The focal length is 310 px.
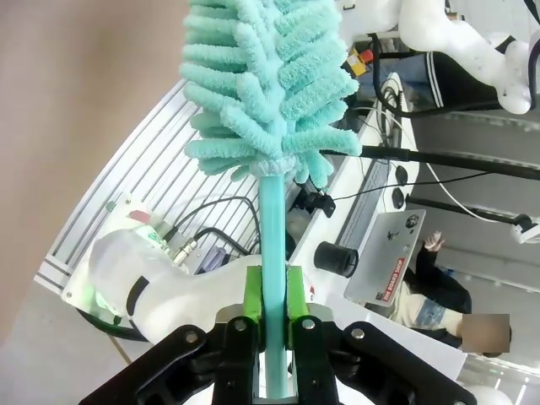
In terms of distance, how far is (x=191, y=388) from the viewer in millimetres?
93

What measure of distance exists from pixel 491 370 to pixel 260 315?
2498 mm

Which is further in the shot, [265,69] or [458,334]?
[458,334]

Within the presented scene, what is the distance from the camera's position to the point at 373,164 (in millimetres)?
986

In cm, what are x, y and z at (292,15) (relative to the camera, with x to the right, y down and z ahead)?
(0.8, -7.0, 9.7)

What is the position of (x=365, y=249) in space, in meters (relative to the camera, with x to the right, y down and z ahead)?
(0.330, 0.145, 1.026)

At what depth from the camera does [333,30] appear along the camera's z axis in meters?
0.102

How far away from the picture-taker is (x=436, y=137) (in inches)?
111.41

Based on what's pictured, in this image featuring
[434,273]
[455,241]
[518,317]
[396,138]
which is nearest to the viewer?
[396,138]

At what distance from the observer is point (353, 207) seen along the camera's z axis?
937 mm

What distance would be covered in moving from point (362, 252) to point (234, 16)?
1.015 metres

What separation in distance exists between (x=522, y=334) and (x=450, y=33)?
2198 millimetres

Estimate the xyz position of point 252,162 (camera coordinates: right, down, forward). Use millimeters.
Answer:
(-6, -16, 108)

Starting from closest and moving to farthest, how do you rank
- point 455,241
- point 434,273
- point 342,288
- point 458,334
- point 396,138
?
point 342,288 < point 396,138 < point 458,334 < point 434,273 < point 455,241

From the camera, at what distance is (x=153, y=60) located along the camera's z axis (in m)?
0.379

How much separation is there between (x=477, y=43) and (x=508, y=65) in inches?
3.86

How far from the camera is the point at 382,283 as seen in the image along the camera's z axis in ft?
2.923

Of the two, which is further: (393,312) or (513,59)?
(393,312)

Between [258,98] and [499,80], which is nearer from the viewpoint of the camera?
[258,98]

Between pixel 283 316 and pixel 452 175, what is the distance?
2.968 metres

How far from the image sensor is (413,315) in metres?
1.441

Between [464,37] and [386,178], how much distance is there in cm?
59.3

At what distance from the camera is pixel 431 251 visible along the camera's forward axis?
1494mm
